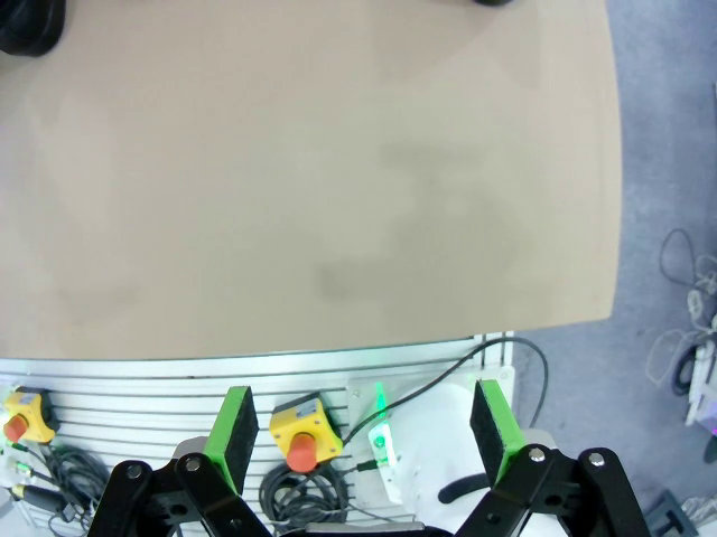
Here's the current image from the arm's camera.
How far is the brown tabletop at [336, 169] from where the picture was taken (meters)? 0.341m.
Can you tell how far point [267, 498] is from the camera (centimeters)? 55.4cm.
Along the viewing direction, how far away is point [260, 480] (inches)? 23.0in.
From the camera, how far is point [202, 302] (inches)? 14.3in.
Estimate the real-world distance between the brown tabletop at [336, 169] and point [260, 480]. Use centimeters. 50.4cm.
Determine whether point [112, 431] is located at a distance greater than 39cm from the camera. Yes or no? Yes.
